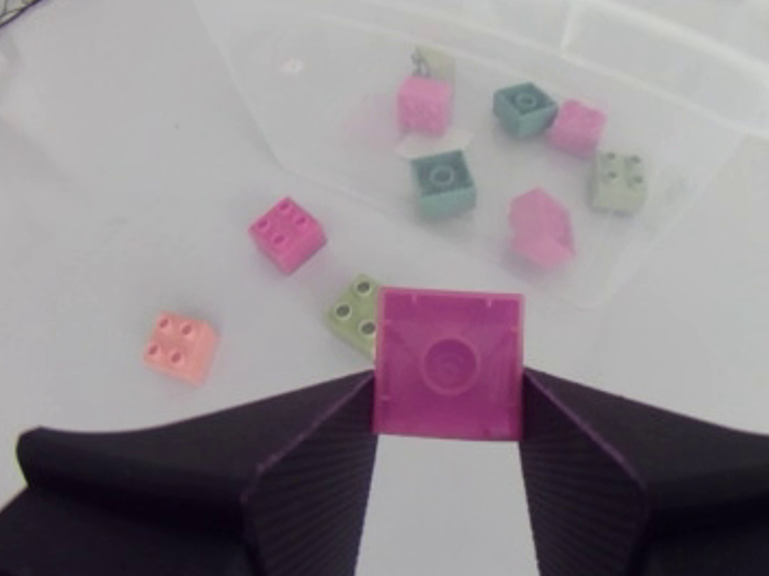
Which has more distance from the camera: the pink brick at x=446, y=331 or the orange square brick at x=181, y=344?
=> the orange square brick
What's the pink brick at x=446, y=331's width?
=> approx. 3.0 centimeters
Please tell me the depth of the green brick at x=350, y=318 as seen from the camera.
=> approx. 23.2 centimeters
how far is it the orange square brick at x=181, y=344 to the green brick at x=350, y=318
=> approx. 9.2 centimeters
